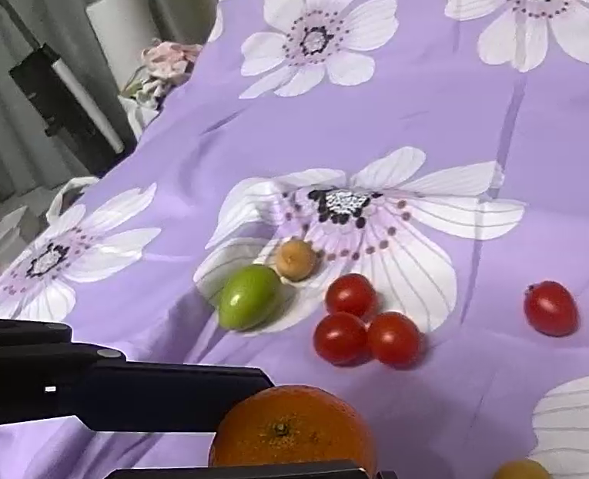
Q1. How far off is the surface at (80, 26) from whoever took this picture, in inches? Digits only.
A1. 53.9

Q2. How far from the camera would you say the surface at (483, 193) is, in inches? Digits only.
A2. 13.3

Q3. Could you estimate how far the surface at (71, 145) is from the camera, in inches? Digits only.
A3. 55.4

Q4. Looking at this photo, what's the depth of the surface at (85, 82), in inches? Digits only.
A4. 59.0

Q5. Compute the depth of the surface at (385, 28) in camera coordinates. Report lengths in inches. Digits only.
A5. 24.3

